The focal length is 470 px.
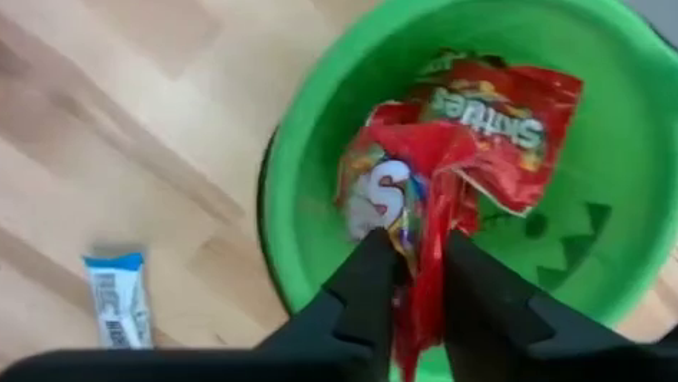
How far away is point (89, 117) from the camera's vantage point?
0.274 m

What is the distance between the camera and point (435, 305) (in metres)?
0.091

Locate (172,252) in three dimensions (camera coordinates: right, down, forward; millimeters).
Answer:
(-104, 38, 306)

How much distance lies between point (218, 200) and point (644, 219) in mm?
232

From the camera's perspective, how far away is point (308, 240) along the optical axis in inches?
7.35

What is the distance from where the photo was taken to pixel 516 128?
8.25 inches

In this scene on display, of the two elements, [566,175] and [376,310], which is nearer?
[376,310]

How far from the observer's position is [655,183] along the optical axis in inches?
7.26

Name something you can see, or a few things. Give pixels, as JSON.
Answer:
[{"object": "red packet", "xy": [419, 229]}]

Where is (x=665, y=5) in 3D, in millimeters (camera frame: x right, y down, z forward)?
(849, -482, 1117)

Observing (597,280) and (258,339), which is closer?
(597,280)

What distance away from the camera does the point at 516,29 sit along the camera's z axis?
189 mm

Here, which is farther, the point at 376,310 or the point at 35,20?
the point at 35,20

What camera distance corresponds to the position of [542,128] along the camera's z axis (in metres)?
0.210

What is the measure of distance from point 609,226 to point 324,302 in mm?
186

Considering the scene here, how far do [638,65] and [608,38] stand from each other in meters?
0.016

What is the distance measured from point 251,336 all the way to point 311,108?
0.228m

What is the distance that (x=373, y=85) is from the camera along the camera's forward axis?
0.241m
